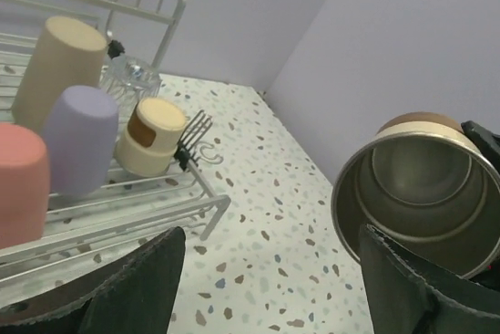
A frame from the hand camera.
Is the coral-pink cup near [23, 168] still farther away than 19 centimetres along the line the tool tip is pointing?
no
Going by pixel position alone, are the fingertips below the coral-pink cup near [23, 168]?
yes
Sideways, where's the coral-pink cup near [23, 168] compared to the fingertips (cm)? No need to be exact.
left: 20
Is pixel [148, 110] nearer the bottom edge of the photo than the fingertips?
no
